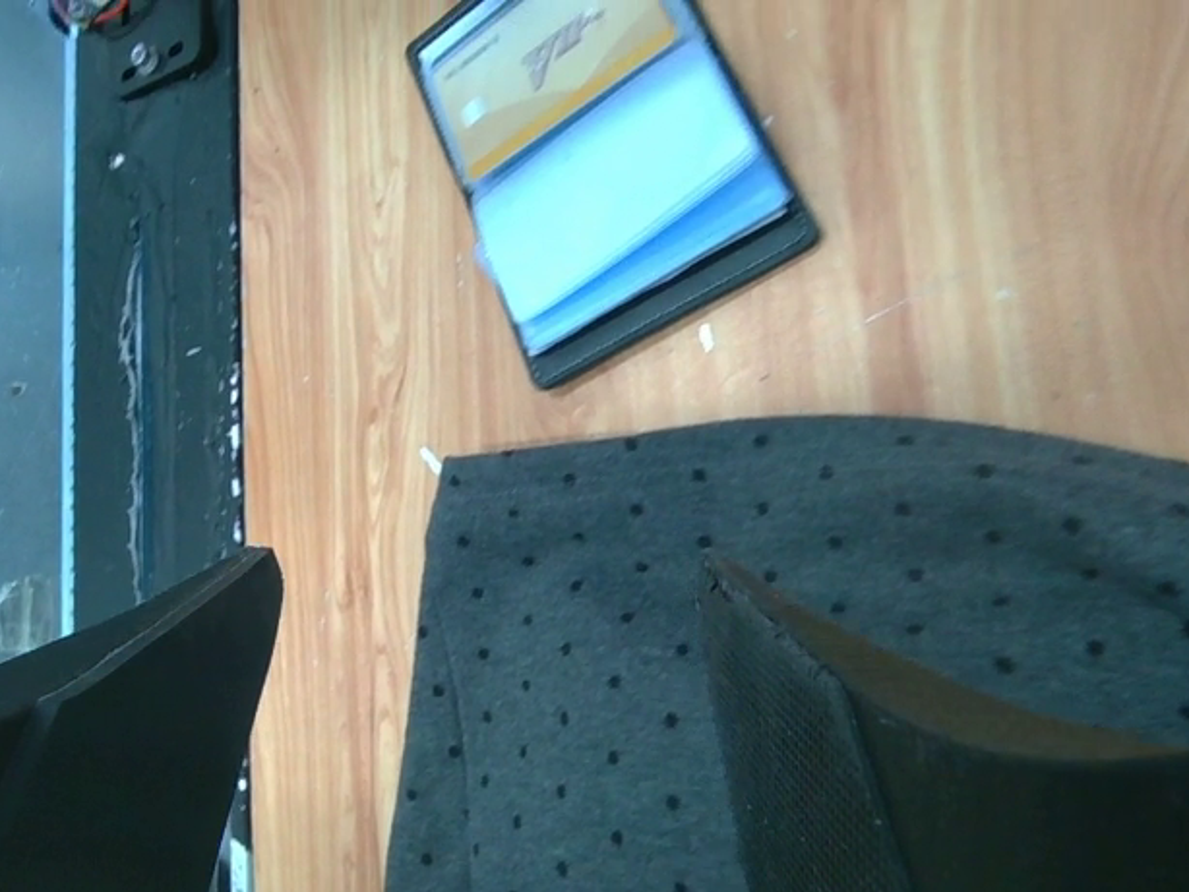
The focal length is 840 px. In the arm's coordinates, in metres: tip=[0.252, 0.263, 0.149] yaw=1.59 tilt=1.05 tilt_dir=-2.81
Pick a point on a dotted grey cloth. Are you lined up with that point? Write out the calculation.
Dotted grey cloth: pixel (1102, 581)
Going straight down, the gripper lands at: (693, 560)
Error right in the image: about 0.107 m
Error up in the image: about -0.004 m
Image right, in the arm's axes = (cos(yaw), sin(yaw)) = (cos(1.59), sin(1.59)) = (-0.019, 1.000)
Image up, in the arm's axes = (-sin(yaw), cos(yaw)) = (-1.000, -0.019)
Move = error right * image right + error up * image up = 0.107 * (-0.019, 1.000) + (-0.004) * (-1.000, -0.019) = (0.002, 0.107) m
Goal = tip + move = (0.252, 0.263) + (0.002, 0.107) = (0.254, 0.370) m
Distance to move = sqrt(0.002^2 + 0.107^2) = 0.107 m
Lined up (within 0.02 m)? 0.107 >= 0.02, so no
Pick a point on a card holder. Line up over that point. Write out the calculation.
Card holder: pixel (721, 260)
Going straight down, the gripper lands at: (693, 560)
Error right in the image: about 0.015 m
Error up in the image: about 0.094 m
Image right, in the arm's axes = (cos(yaw), sin(yaw)) = (cos(1.59), sin(1.59)) = (-0.019, 1.000)
Image up, in the arm's axes = (-sin(yaw), cos(yaw)) = (-1.000, -0.019)
Move = error right * image right + error up * image up = 0.015 * (-0.019, 1.000) + 0.094 * (-1.000, -0.019) = (-0.094, 0.013) m
Goal = tip + move = (0.252, 0.263) + (-0.094, 0.013) = (0.158, 0.276) m
Distance to move = sqrt((-0.094)^2 + 0.013^2) = 0.095 m
Lined up before the move (within 0.02 m)? 0.095 >= 0.02, so no
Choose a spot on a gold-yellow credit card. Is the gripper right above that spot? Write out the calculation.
Gold-yellow credit card: pixel (556, 49)
Going straight down, the gripper lands at: (693, 560)
Error right in the image: about -0.040 m
Error up in the image: about 0.178 m
Image right, in the arm's axes = (cos(yaw), sin(yaw)) = (cos(1.59), sin(1.59)) = (-0.019, 1.000)
Image up, in the arm's axes = (-sin(yaw), cos(yaw)) = (-1.000, -0.019)
Move = error right * image right + error up * image up = -0.040 * (-0.019, 1.000) + 0.178 * (-1.000, -0.019) = (-0.177, -0.043) m
Goal = tip + move = (0.252, 0.263) + (-0.177, -0.043) = (0.075, 0.220) m
Distance to move = sqrt((-0.177)^2 + (-0.043)^2) = 0.182 m
Lined up (within 0.02 m)? 0.182 >= 0.02, so no
